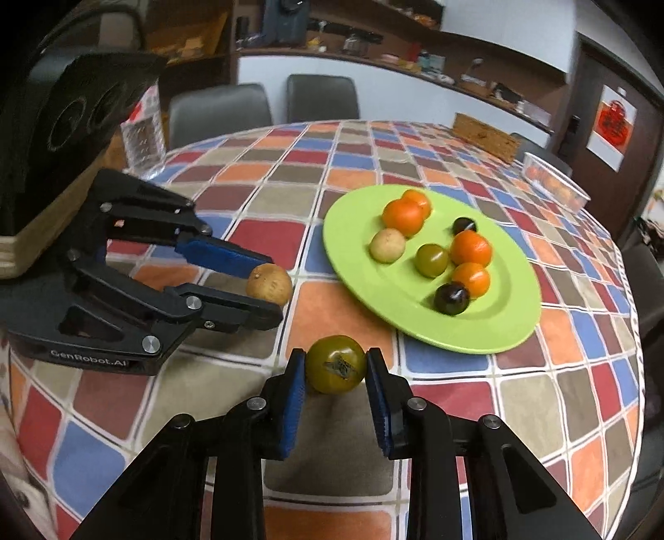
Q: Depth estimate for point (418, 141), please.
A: 0.556 metres
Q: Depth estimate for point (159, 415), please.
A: 0.109 metres
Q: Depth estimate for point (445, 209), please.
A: 0.273 metres
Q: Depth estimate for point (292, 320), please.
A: 0.167 metres
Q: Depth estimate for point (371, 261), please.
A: 0.201 metres
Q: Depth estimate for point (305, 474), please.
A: 0.104 metres
